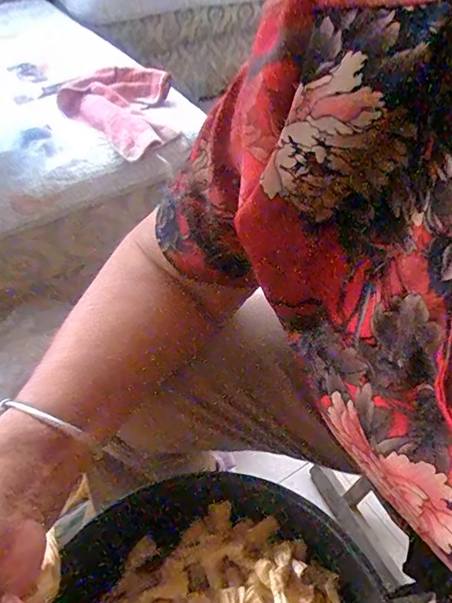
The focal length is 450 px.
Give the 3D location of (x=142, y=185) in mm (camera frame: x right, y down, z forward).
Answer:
(-137, -191, 751)

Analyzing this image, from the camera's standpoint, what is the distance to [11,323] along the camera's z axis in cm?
79.8

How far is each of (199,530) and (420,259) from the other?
373mm

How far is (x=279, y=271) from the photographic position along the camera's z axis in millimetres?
254

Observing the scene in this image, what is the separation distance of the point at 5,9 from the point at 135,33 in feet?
1.271

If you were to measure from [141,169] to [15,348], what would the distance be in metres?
0.344

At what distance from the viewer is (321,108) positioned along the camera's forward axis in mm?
188

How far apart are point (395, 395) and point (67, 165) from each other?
64.6cm

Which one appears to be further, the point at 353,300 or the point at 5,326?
the point at 5,326

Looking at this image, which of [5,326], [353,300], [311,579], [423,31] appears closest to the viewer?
[423,31]

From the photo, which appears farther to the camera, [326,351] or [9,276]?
[9,276]

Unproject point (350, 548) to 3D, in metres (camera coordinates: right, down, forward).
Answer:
(0.116, 0.230, 0.411)

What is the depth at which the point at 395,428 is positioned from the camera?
223 millimetres

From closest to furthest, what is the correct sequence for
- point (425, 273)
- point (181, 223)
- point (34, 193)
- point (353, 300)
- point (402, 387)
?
1. point (425, 273)
2. point (402, 387)
3. point (353, 300)
4. point (181, 223)
5. point (34, 193)

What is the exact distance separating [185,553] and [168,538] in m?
0.025

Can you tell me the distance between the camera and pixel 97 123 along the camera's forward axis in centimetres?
75.9

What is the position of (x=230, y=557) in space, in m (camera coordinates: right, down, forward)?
(0.005, 0.244, 0.425)

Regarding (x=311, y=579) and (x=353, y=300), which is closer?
(x=353, y=300)

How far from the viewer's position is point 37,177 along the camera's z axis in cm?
69.3

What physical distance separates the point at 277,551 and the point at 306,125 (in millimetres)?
378

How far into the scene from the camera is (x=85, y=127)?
0.779 m

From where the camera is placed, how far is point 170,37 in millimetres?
1549

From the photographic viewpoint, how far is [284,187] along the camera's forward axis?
20.6 cm
